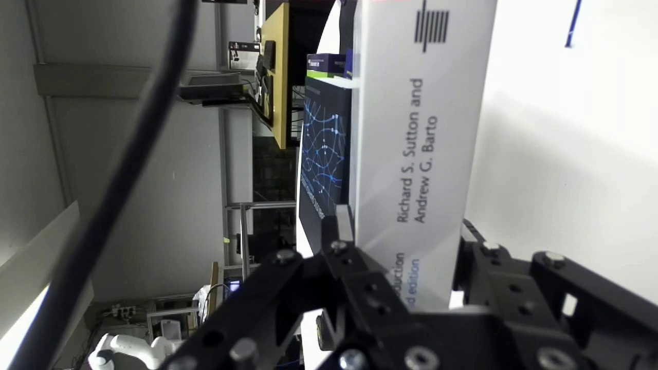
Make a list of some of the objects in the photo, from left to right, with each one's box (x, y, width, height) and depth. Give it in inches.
- wooden desk: [261, 3, 30, 146], 65.2 in
- black book: [299, 78, 53, 175], 16.9 in

